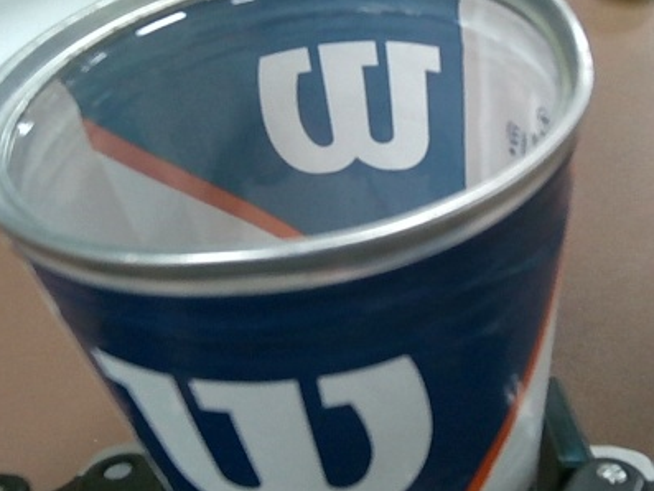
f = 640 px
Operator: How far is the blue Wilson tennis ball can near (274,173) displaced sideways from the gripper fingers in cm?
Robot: Left: 2.2 centimetres
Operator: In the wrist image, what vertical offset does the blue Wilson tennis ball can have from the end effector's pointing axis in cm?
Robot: Up: 6.7 centimetres
